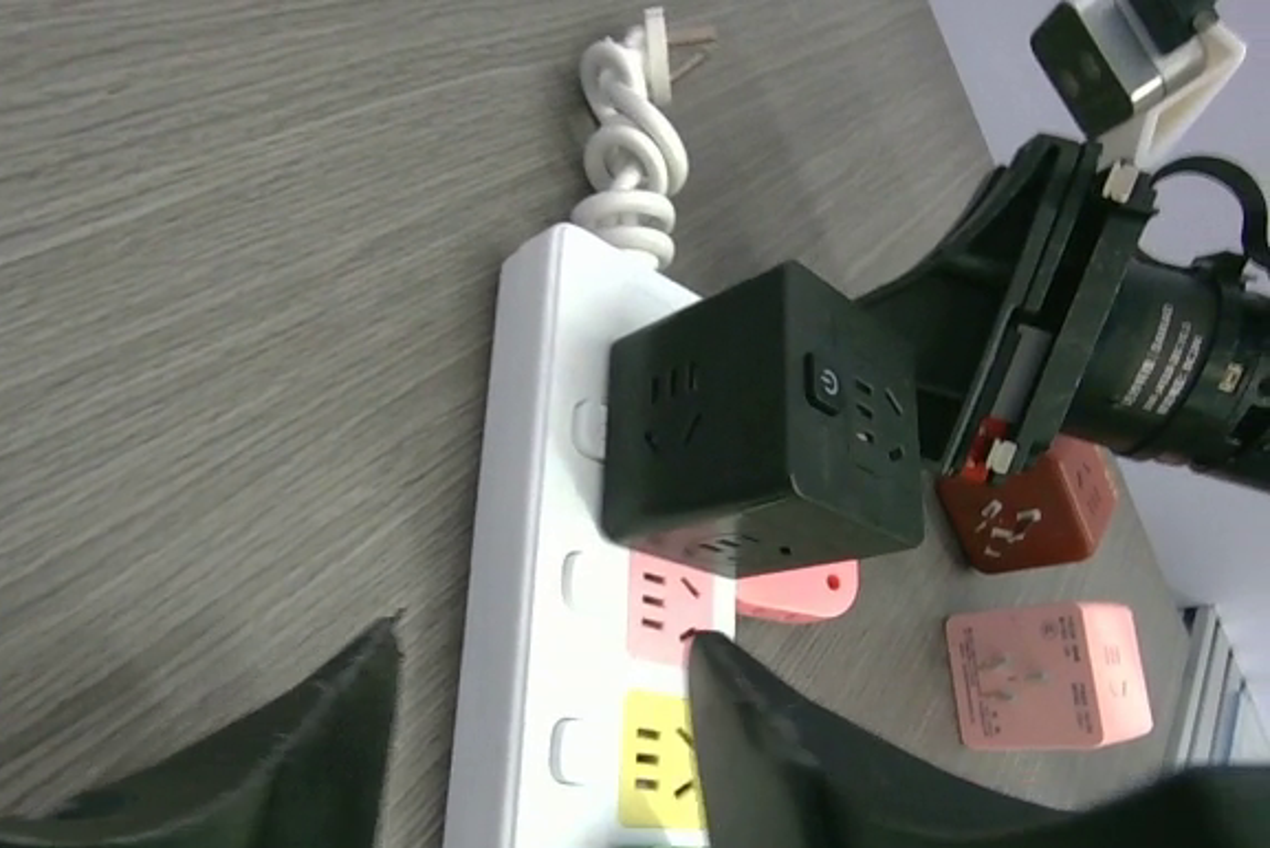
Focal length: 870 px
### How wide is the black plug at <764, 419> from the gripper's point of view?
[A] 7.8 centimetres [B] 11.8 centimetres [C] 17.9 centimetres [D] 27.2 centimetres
[A]

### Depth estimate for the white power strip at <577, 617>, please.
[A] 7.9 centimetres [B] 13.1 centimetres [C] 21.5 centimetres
[C]

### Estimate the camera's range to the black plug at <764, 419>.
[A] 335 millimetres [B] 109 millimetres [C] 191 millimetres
[C]

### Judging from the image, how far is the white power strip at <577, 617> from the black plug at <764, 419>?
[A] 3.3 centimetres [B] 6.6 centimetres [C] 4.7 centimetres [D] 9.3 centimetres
[B]

